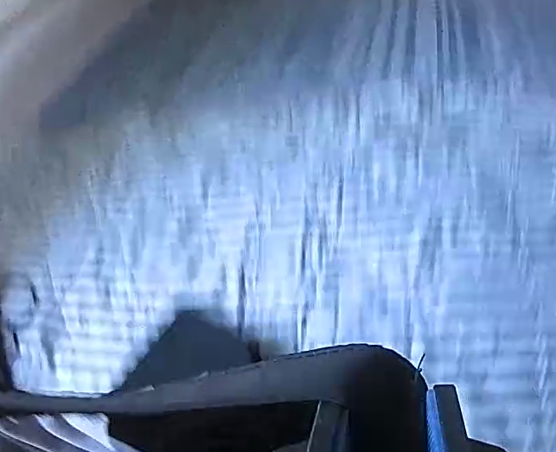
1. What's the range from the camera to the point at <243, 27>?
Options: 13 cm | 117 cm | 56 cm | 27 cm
117 cm
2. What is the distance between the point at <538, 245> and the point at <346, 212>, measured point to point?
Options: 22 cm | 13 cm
22 cm
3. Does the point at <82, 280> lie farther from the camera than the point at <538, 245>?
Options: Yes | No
Yes
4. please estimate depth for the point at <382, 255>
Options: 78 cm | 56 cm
56 cm
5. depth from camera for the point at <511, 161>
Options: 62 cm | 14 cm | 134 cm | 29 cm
62 cm
